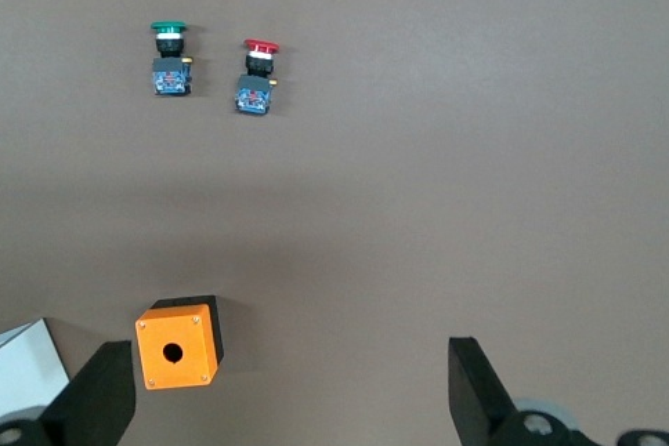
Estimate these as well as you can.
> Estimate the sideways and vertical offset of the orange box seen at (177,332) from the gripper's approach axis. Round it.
14 cm to the left; 18 cm down
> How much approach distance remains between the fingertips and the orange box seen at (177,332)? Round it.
39 cm
